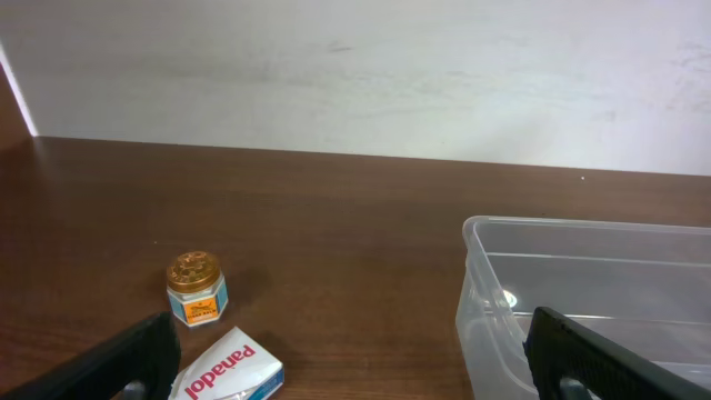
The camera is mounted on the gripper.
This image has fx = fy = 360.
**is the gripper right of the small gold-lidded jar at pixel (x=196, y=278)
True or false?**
true

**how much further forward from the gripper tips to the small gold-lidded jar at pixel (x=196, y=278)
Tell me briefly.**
Approx. 14.8 cm.

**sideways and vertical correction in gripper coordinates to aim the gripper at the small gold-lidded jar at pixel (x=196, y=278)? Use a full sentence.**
It's 12.1 cm left and 10.1 cm down in the gripper's frame.

